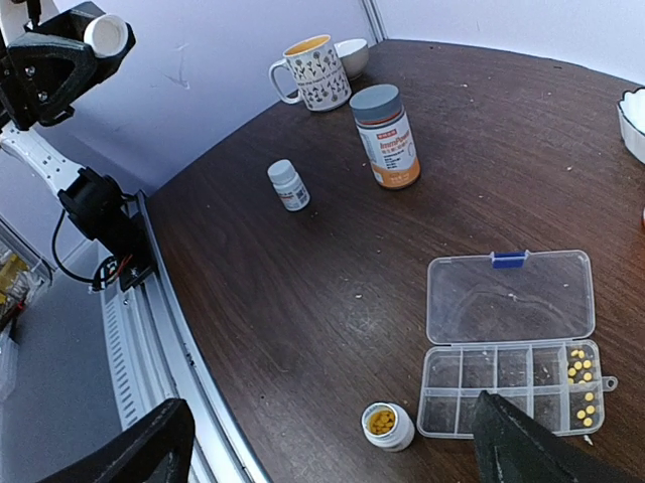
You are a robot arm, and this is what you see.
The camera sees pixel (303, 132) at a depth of 55 cm.
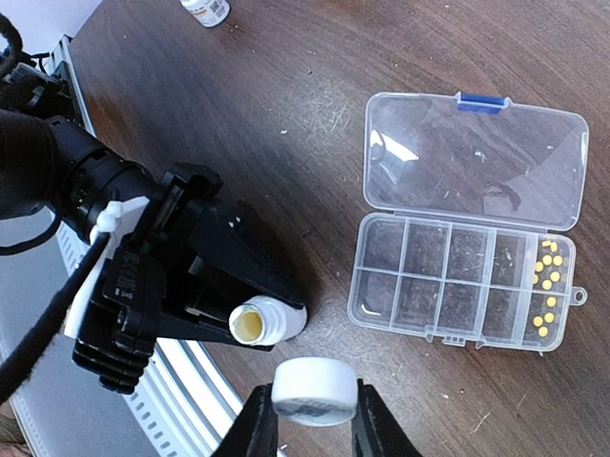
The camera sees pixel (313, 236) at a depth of 21 cm.
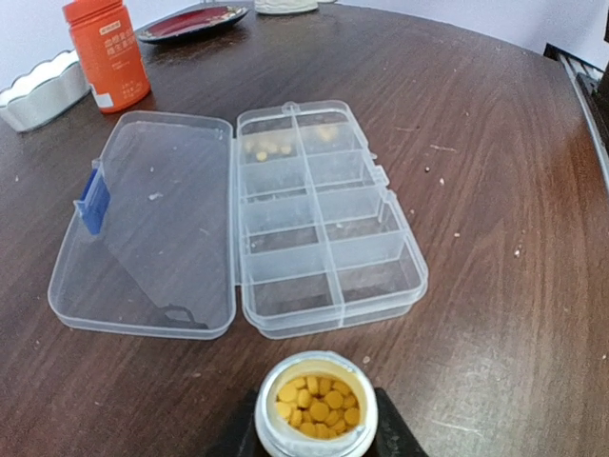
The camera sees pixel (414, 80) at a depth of 24 cm.
